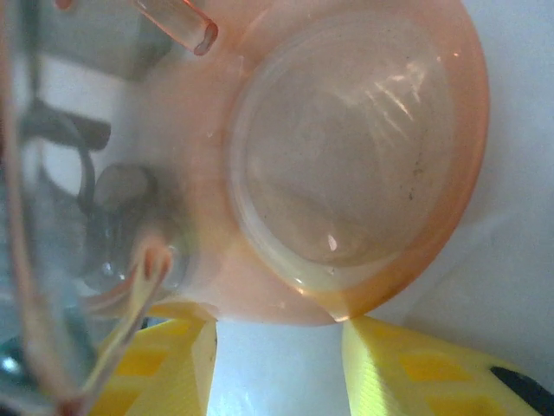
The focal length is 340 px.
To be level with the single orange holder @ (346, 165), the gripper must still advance 1 inch.
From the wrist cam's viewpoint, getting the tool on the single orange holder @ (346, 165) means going up.
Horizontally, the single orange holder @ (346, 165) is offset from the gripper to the right.
